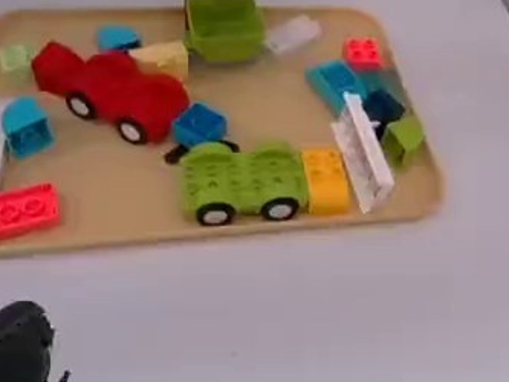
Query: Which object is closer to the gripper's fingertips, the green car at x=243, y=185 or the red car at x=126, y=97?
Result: the green car
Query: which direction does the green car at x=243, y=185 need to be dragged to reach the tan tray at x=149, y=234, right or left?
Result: left
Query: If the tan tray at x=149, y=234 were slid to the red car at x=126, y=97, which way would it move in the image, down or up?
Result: up
